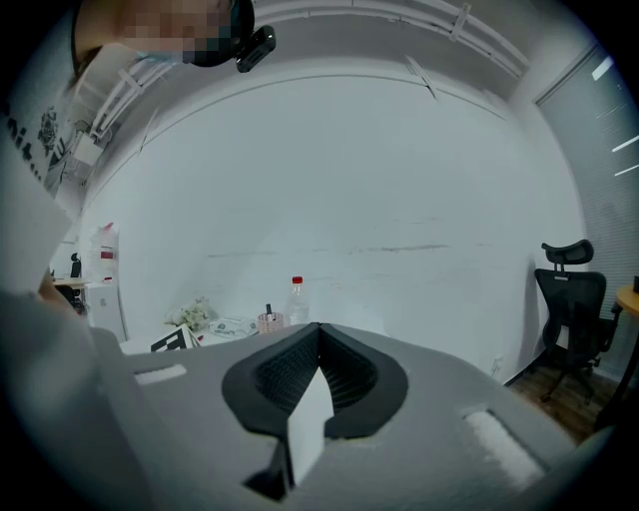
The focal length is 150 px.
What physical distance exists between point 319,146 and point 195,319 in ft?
2.808

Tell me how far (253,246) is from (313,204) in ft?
0.926

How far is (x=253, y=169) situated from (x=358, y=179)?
0.450 metres

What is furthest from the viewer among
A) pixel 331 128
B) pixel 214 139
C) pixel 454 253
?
pixel 214 139

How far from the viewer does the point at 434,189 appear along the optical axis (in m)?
0.509

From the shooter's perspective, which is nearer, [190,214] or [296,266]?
[296,266]

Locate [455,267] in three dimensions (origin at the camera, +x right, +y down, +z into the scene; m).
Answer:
(0.548, 0.059, 0.489)

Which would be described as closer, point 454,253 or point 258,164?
point 454,253

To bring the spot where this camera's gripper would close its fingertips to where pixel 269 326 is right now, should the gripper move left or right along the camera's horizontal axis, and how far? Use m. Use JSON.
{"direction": "left", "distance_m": 0.145}

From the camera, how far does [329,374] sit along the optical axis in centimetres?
9.3

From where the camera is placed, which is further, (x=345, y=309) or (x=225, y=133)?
(x=225, y=133)

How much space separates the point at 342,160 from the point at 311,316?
62.0cm

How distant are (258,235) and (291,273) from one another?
7.89 inches

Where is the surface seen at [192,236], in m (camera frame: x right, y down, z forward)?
(-0.607, -0.082, 0.588)

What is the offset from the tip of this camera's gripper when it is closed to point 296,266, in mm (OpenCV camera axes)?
(-81, -3, 436)

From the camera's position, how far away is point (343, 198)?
0.540m

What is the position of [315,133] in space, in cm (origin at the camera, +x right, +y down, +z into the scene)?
(-2.3, -52.8, 56.0)

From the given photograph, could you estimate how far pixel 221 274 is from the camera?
0.566m

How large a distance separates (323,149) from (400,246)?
0.495 metres

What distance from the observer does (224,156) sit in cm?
59.3

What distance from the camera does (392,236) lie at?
1.702 ft

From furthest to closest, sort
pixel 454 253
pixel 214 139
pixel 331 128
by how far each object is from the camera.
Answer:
pixel 214 139, pixel 331 128, pixel 454 253

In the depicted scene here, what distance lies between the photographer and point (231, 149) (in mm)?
591

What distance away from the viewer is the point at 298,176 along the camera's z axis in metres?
0.558

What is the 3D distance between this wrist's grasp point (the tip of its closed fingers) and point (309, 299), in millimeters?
442

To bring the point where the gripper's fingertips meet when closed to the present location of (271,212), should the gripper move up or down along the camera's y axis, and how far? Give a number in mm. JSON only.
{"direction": "up", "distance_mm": 214}

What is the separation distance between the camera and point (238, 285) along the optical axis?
557 mm
